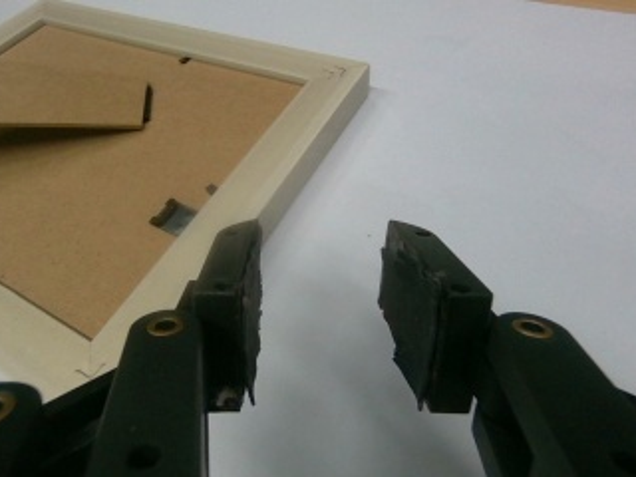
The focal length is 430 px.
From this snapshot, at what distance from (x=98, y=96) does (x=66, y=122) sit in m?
0.023

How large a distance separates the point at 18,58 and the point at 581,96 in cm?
32.2

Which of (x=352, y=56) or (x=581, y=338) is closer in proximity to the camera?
(x=581, y=338)

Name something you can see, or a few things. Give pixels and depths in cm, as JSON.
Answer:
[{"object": "small dark notch", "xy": [175, 215], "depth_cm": 17.2}]

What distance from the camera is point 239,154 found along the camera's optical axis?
0.633 feet

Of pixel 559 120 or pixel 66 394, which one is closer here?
pixel 66 394

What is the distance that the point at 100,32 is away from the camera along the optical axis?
0.854 feet

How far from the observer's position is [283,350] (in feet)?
0.500

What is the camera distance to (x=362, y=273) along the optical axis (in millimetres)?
170

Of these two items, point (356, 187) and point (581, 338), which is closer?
point (581, 338)

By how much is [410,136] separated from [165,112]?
12.3 cm

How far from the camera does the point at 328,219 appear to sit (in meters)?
0.187

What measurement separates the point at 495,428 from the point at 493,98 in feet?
0.654

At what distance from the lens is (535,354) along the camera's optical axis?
0.065 metres

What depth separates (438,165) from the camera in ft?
0.664

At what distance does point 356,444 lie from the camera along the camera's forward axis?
0.440ft

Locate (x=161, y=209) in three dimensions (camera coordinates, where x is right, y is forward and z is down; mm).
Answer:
(-65, 174, -12)

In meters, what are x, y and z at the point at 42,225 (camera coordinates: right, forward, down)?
(-0.117, 0.173, -0.006)
